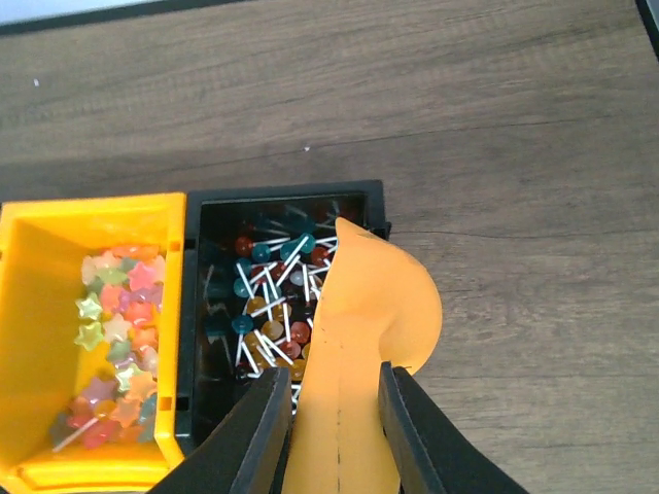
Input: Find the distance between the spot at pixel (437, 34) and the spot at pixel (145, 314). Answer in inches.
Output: Approximately 13.5 in.
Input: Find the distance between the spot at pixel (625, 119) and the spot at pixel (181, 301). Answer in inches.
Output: Approximately 14.4 in.
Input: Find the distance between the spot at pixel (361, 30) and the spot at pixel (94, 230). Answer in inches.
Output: Approximately 11.2 in.
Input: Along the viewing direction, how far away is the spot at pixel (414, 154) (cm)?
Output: Approximately 33.0 cm.
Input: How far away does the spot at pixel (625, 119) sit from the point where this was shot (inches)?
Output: Approximately 12.8 in.
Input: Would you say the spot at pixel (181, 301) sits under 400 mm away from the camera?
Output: Yes.
